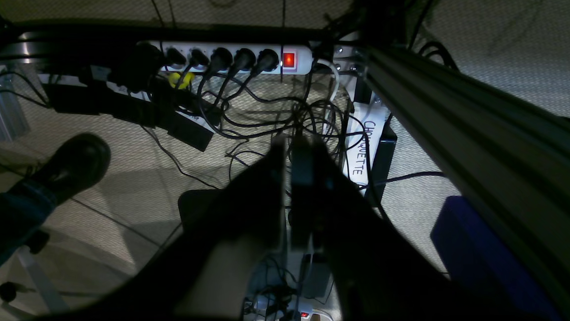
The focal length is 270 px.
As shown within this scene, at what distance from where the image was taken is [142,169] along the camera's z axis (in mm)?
517

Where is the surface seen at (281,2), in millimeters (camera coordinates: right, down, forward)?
(-5, -226, 396)

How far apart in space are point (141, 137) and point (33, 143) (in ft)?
0.646

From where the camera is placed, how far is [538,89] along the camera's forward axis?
409 millimetres

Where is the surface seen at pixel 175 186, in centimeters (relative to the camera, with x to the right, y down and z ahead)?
(-20.9, 5.1, 52.9)

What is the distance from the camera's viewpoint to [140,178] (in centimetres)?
52.5

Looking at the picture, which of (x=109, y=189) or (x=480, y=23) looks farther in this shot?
(x=109, y=189)

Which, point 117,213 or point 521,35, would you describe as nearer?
point 521,35

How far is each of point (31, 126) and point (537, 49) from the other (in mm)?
829

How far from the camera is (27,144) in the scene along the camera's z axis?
1.646 feet

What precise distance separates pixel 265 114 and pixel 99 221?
0.423 meters

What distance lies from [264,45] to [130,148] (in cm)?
30.2

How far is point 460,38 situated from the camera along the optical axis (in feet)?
1.270

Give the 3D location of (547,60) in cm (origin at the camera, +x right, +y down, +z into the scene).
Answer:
(40.0, -15.2, 39.2)

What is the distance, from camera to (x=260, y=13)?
40.4 centimetres

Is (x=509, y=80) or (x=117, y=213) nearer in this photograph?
(x=509, y=80)

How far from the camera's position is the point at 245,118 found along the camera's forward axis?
468 mm

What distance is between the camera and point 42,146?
1.649 ft

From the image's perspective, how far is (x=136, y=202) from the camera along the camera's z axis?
0.548 m

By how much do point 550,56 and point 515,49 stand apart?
2.30 inches

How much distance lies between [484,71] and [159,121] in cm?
52.6
